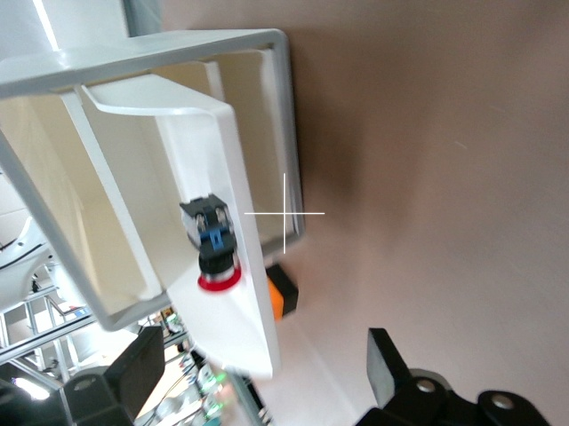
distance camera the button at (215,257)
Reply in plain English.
From the viewpoint of this photo, the button at (215,257) is 0.277 m away.

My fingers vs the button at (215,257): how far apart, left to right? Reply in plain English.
The side offset from the fingertips to the button at (215,257) works out to 0.047 m left.

